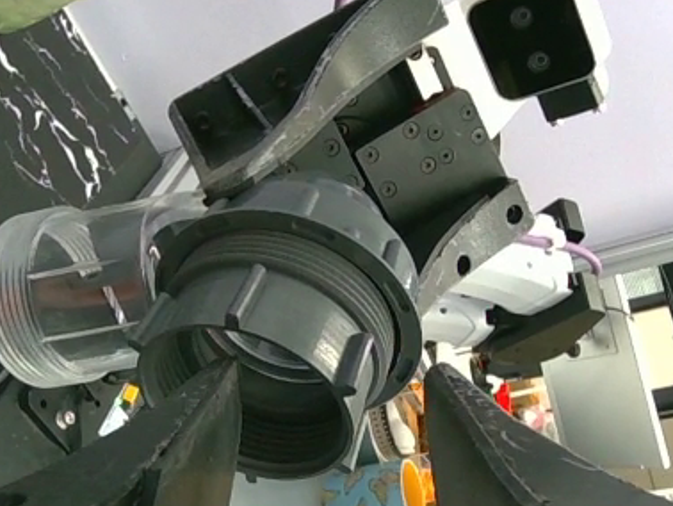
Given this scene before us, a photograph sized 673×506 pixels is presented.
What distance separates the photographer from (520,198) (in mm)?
266

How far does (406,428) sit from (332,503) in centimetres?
14.3

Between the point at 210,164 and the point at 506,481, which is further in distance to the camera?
the point at 210,164

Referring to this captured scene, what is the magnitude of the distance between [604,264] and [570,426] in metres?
0.422

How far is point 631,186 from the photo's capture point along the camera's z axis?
768mm

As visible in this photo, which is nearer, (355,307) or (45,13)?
(355,307)

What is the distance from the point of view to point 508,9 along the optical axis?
263 mm

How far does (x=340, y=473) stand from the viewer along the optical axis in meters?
0.894

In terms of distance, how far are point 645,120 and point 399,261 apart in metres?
0.649

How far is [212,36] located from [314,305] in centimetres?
63.8

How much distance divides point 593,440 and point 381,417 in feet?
1.347

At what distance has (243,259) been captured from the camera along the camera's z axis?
0.509 ft

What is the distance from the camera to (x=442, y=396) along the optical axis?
126mm

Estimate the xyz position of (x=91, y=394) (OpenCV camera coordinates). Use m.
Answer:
(-0.193, 0.112, 0.542)

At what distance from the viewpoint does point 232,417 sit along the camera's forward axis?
0.138m

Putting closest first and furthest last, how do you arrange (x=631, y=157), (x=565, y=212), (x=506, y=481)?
1. (x=506, y=481)
2. (x=565, y=212)
3. (x=631, y=157)

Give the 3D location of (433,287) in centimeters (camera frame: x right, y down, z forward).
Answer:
(3.3, 1.2, 23.6)

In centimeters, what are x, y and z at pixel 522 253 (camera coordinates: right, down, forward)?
(12.5, 0.1, 46.6)

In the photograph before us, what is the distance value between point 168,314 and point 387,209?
127 mm

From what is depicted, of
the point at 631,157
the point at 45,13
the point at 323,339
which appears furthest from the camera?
the point at 631,157

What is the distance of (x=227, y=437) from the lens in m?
0.130

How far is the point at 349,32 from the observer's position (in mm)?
223
